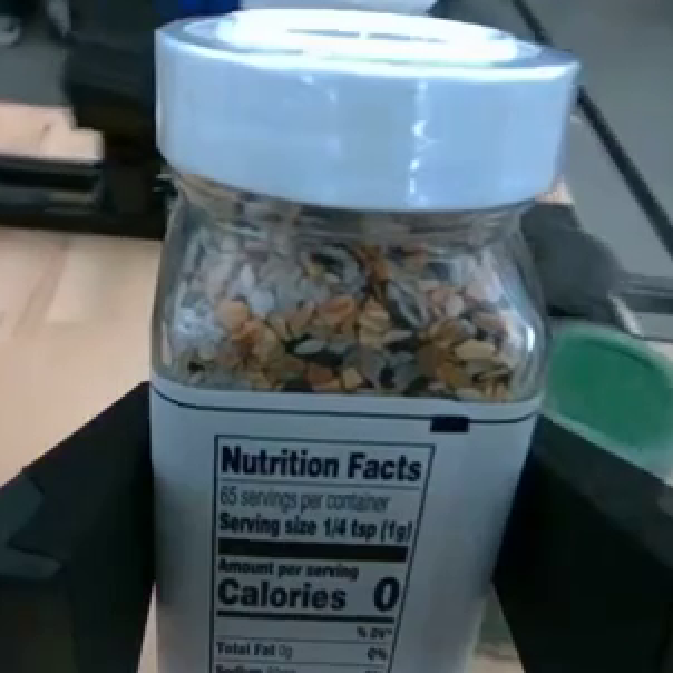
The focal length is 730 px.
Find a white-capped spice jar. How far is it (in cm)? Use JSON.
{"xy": [353, 335], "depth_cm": 7.1}
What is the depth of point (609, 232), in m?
2.01
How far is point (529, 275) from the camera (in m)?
0.08
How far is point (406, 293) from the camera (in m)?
0.07
